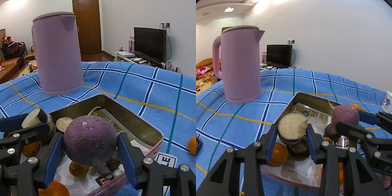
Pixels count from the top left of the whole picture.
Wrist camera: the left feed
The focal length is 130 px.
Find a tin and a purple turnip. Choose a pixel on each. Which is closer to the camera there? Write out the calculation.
Tin: pixel (149, 131), depth ≈ 17.4 cm
Purple turnip: pixel (89, 141), depth ≈ 10.0 cm
Compare the depths: 10.0 < 17.4
Closer: purple turnip
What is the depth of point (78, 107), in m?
0.238
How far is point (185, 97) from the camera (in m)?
0.250
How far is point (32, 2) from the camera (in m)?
2.982
